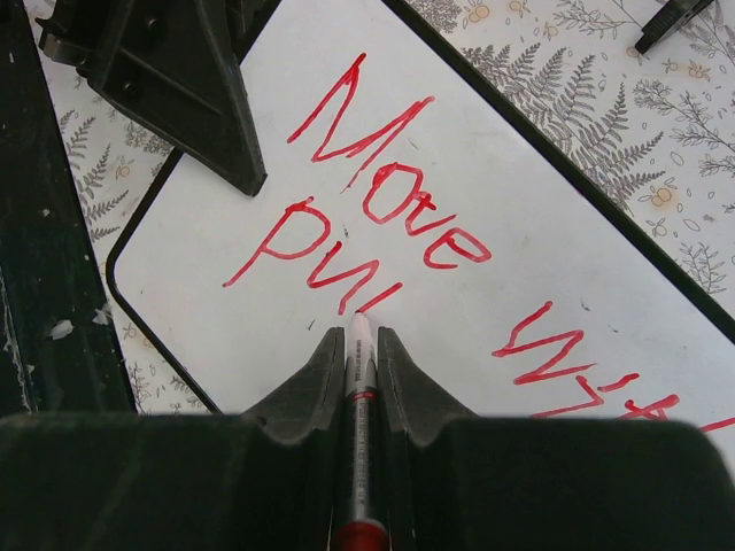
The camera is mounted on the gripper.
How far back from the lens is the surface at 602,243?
about 166 mm

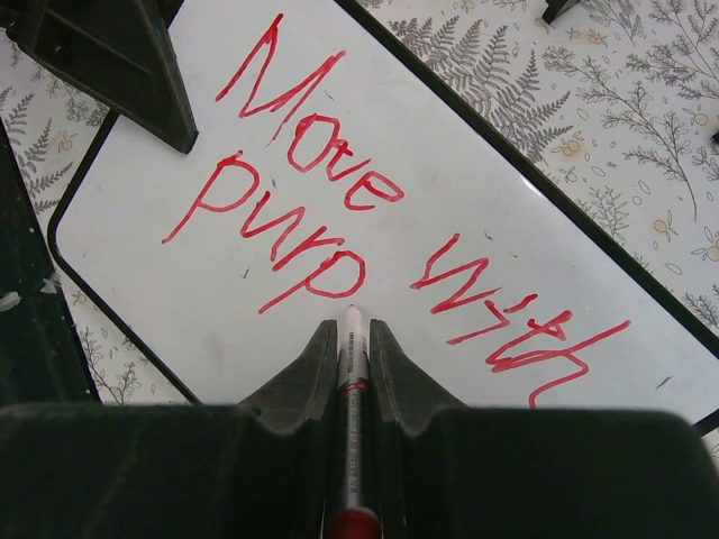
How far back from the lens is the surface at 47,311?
about 296 mm

